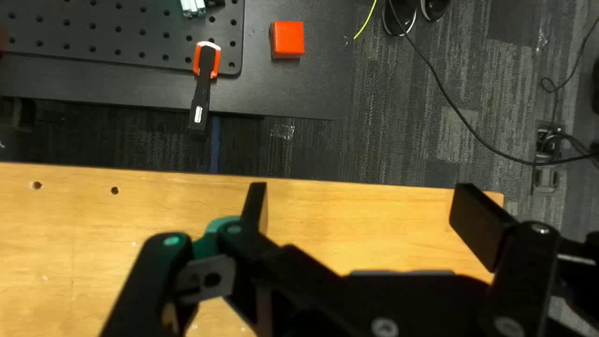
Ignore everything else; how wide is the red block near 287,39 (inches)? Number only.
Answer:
1.7
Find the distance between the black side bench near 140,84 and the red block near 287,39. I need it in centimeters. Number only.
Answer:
18.6
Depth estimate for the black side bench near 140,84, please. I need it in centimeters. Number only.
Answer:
41.0
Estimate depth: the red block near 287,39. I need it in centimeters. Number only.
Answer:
42.7
